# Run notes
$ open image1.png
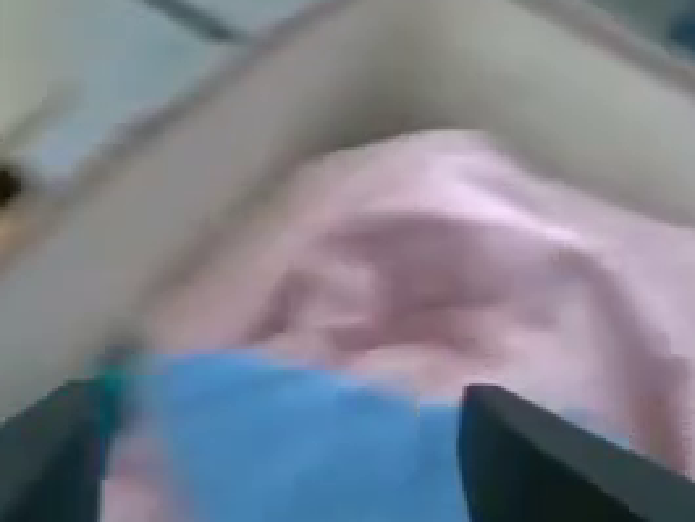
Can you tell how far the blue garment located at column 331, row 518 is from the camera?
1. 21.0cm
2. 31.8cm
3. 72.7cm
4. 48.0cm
1
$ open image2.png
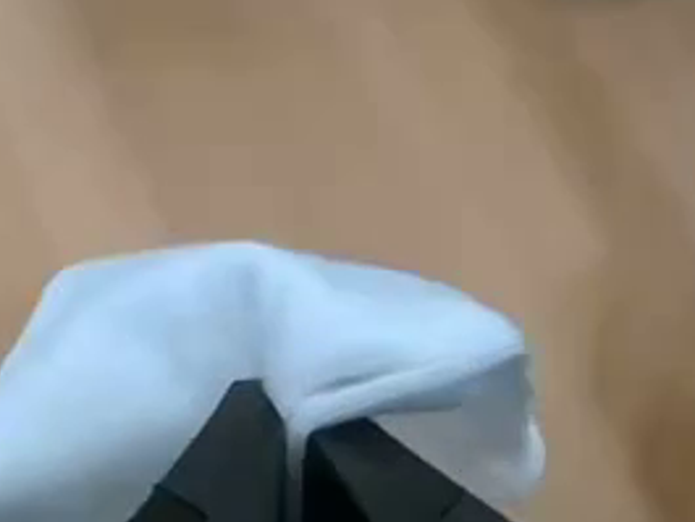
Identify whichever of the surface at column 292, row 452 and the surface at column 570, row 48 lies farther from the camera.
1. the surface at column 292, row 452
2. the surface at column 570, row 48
2
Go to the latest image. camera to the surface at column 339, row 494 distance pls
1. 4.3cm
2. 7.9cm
2
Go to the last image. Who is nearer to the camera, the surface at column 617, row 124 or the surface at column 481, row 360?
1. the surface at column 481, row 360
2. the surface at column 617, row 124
1
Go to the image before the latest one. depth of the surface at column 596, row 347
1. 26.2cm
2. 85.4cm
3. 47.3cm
1
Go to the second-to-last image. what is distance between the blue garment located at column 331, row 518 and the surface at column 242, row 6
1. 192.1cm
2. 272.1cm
1
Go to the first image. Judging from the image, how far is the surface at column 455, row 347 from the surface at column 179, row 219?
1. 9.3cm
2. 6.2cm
1
